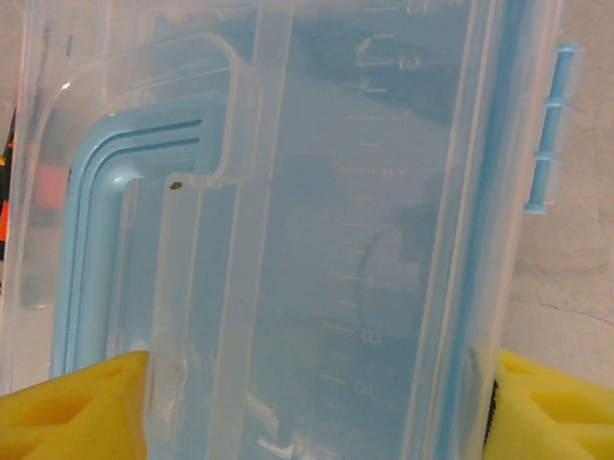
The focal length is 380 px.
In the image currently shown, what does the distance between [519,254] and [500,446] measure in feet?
0.374

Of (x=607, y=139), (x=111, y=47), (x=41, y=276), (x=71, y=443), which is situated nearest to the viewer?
(x=71, y=443)

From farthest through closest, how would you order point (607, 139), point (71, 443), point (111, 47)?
point (111, 47) → point (607, 139) → point (71, 443)

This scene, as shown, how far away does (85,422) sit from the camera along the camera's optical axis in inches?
2.60

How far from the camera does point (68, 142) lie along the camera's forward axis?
0.929 ft

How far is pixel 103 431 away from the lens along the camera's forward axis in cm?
7.2

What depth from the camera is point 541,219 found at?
6.55 inches

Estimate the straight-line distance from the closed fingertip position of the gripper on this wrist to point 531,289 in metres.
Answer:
0.126

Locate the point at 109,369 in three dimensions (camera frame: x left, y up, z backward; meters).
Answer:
(0.042, -0.030, -0.081)

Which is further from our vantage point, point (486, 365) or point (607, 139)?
point (607, 139)

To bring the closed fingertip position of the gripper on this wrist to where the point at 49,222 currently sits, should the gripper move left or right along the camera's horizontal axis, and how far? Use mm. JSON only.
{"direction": "left", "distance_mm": 200}

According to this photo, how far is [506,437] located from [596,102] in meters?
0.153

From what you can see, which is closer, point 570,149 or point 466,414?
point 466,414

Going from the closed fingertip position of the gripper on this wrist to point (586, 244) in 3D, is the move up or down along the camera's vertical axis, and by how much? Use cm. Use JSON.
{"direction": "up", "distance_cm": 2.9}

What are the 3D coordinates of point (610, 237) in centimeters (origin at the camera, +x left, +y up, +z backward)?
(-12.9, -0.2, -15.7)

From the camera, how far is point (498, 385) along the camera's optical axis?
77 mm

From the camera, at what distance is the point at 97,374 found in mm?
79

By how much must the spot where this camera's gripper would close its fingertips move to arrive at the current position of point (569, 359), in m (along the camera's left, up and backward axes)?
(-0.115, -0.021, -0.070)

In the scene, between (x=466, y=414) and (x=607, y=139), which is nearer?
(x=466, y=414)

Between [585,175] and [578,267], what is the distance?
40 mm

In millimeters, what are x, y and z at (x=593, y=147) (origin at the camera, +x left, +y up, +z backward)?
(-124, 36, -159)

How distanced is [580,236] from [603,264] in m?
0.014

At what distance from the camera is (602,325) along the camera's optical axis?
6.22 inches

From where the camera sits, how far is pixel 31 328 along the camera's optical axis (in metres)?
0.302

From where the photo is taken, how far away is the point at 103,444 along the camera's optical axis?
72 mm

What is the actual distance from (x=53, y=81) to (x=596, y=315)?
1.237 feet
